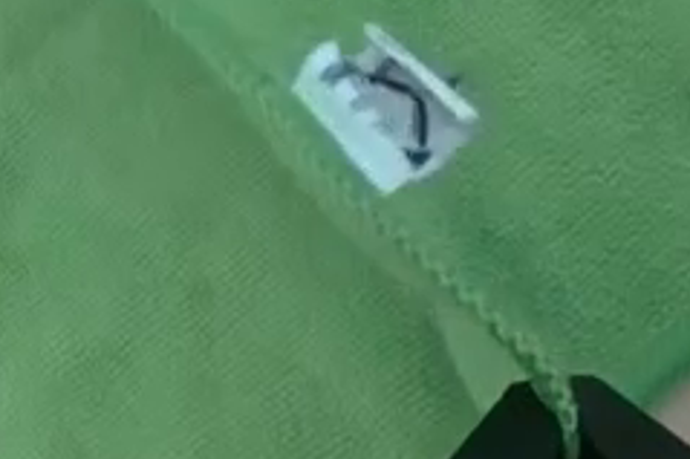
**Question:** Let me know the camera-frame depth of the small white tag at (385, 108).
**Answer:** 19.0 centimetres

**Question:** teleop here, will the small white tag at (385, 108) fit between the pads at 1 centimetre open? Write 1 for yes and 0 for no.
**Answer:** 0

